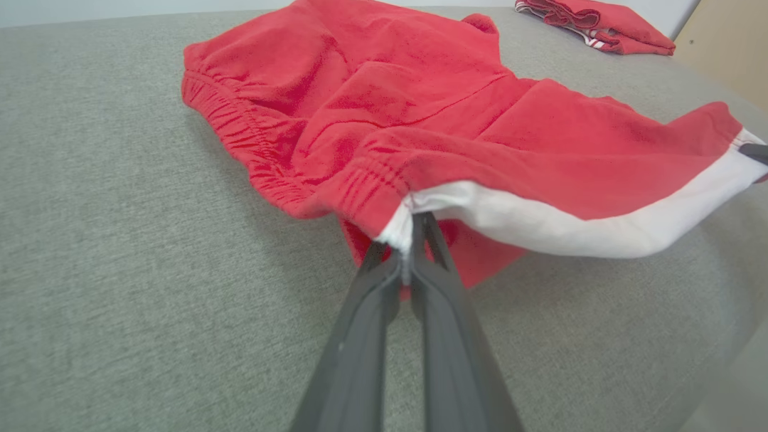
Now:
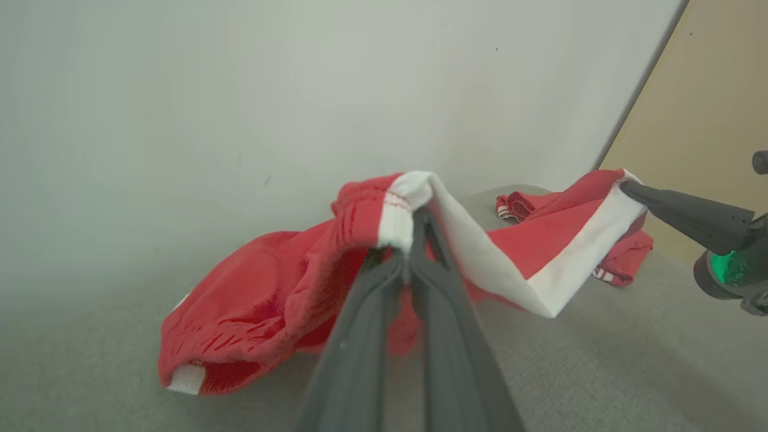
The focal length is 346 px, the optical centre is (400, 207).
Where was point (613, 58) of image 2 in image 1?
out of view
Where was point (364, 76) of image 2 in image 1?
out of view
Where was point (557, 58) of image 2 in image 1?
out of view
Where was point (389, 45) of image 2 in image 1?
out of view
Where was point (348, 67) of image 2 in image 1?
out of view
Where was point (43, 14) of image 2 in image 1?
out of view
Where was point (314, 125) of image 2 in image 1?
out of view
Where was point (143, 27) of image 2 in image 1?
out of view
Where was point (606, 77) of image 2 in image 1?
out of view
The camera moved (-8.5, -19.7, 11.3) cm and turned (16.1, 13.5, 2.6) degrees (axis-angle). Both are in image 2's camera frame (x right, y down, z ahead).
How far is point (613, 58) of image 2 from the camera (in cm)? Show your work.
Same point in image 1: out of view, so can't triangulate
Depth ≈ 85.3 cm
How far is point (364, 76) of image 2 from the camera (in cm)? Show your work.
Same point in image 1: out of view, so can't triangulate
Depth ≈ 46.8 cm
